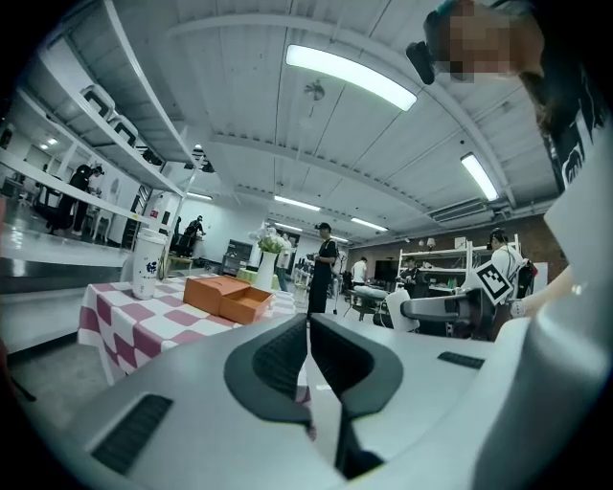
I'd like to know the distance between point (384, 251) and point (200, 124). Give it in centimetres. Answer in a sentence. The distance from point (384, 251) to point (200, 124) is 574.0cm.
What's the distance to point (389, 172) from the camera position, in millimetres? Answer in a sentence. Point (389, 172) has a depth from the camera of 2348mm.
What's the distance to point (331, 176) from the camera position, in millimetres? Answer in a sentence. Point (331, 176) has a depth from the camera of 2884mm.
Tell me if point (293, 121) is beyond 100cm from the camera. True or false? true
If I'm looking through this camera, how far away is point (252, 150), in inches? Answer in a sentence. The camera is separated from point (252, 150) by 89.4in.
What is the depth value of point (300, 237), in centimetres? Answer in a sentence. Point (300, 237) lies at roughly 438.5cm from the camera.
